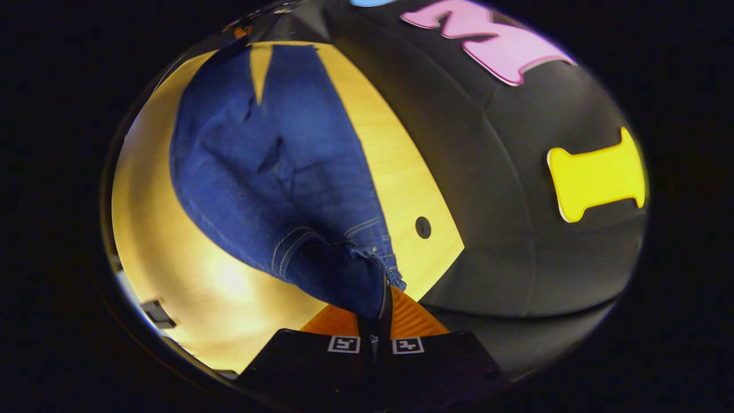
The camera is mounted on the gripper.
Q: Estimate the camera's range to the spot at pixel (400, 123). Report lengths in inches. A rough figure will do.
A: around 17 in
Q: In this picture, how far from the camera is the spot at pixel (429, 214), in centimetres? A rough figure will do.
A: around 42 cm
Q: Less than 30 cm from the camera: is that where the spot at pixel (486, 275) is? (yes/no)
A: no
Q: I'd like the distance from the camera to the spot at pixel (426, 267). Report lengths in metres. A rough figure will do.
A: around 0.39 m
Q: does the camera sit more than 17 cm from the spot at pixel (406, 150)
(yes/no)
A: yes
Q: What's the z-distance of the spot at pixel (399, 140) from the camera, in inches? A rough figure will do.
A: around 16 in
